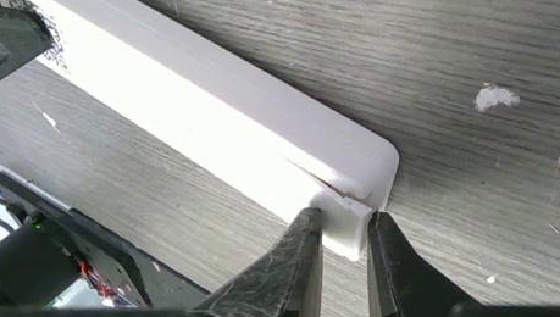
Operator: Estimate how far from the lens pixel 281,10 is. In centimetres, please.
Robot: I'd estimate 14.0 centimetres.
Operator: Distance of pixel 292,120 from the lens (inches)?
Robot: Maybe 5.6 inches.
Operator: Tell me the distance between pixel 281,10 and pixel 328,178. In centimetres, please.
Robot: My estimate is 4.6 centimetres.
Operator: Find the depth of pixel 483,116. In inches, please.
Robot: Close to 4.5 inches.
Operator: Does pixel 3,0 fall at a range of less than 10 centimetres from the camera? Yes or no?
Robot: no
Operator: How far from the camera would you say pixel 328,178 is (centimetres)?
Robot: 13.5 centimetres, roughly.
